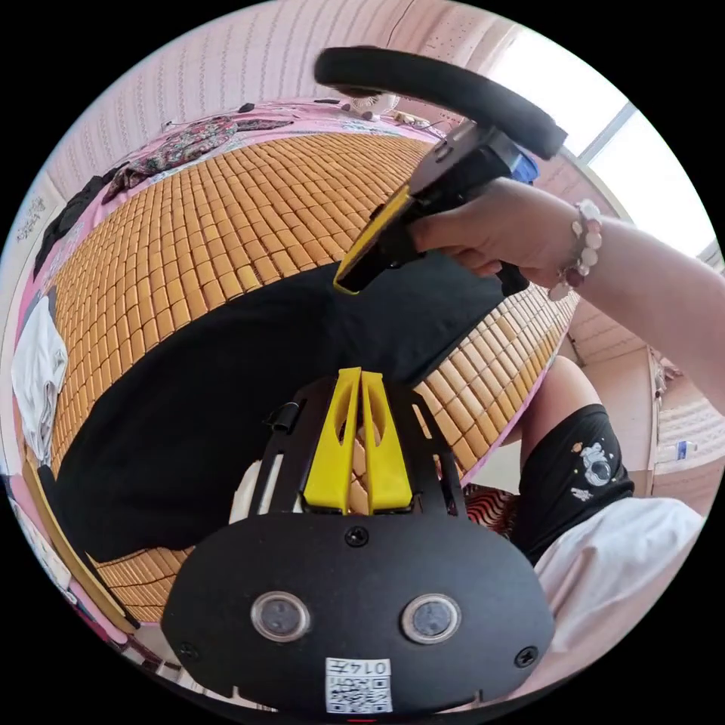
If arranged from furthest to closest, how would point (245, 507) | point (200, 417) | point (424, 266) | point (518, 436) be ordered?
point (518, 436)
point (424, 266)
point (200, 417)
point (245, 507)

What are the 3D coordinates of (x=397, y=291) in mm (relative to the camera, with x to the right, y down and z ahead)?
(36, -87, 230)

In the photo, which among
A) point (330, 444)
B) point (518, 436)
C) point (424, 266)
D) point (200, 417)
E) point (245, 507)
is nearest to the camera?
point (245, 507)

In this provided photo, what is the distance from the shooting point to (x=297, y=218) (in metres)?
0.249

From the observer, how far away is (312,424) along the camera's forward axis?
0.084 m

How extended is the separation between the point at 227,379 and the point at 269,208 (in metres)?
0.262

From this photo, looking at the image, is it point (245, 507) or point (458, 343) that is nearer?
point (245, 507)

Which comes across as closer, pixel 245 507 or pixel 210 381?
pixel 245 507

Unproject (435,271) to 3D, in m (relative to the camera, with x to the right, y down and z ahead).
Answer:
(0.091, -0.128, 0.255)

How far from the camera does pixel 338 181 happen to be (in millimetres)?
294

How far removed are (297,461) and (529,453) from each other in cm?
38.3

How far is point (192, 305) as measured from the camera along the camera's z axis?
183mm

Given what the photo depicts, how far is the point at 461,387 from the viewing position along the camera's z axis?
0.223 m

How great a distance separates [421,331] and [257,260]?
0.209 m

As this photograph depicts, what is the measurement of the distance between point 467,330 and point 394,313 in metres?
0.099

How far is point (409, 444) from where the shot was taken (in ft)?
0.257

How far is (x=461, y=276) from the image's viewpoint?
10.43 inches

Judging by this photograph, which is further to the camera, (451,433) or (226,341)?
(451,433)

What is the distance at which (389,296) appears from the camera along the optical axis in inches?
8.88

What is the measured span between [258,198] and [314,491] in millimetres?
390

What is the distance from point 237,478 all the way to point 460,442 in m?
0.216

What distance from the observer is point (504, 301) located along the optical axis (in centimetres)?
28.7

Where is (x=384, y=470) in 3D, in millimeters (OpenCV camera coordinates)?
(6, 35, 69)
